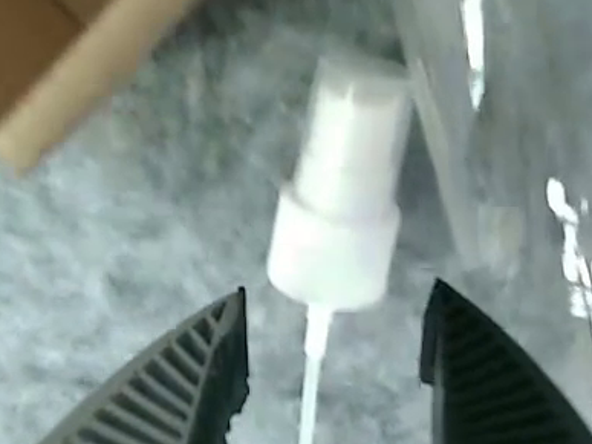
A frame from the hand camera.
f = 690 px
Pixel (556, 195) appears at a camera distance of 0.13m.
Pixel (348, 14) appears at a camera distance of 0.12m.
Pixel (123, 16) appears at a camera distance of 0.07m.
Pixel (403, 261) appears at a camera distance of 0.14m.
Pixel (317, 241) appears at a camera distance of 0.11m.
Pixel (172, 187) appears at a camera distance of 0.14m.
